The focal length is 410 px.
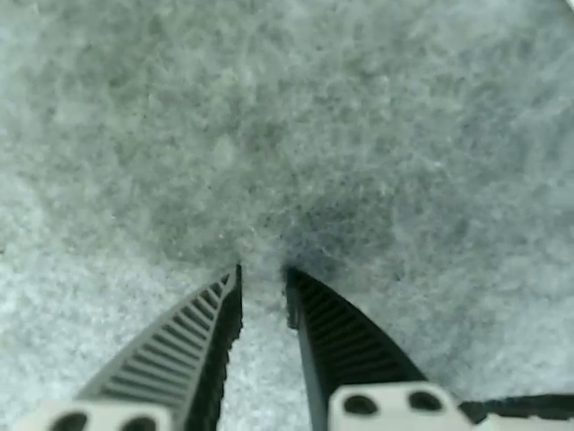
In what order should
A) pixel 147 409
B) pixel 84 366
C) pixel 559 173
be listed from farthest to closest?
pixel 84 366 → pixel 559 173 → pixel 147 409

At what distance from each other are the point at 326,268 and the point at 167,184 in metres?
0.045

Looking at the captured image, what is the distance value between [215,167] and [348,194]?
3.2cm

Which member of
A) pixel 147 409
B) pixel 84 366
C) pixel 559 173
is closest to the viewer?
pixel 147 409

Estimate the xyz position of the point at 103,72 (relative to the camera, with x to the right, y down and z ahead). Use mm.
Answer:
(-36, -28, 84)

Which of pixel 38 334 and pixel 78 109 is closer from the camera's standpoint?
pixel 78 109

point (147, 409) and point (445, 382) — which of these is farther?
point (445, 382)

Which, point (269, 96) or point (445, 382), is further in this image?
point (445, 382)

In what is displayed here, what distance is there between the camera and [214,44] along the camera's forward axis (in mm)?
82

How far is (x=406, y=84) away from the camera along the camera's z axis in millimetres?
86

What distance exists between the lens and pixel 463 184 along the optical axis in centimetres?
9.5

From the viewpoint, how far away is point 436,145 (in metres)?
0.091

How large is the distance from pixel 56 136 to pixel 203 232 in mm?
38

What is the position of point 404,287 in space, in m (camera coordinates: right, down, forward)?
(0.033, 0.020, 0.108)

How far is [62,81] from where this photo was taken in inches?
3.32

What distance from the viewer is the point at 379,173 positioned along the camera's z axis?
94 mm

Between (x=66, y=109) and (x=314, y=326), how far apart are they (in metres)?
0.071

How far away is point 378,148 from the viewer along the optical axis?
3.60 inches

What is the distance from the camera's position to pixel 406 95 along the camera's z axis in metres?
0.086

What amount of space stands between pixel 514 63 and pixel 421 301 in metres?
0.061

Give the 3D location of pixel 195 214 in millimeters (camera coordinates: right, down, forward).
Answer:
(-20, 1, 98)

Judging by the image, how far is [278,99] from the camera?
8.6 centimetres
